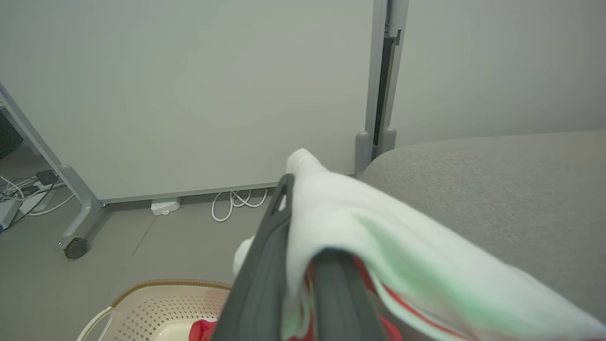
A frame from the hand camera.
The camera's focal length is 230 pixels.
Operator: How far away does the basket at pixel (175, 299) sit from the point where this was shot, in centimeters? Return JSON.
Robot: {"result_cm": 47.9}
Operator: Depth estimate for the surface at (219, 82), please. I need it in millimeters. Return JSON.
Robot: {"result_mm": 578}
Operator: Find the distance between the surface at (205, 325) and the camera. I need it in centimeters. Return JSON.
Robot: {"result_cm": 49.1}
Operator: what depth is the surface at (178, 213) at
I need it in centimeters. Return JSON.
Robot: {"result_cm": 82.7}
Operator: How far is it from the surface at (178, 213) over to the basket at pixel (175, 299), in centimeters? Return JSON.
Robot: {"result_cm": 40.7}
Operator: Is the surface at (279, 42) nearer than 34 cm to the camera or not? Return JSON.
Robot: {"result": false}
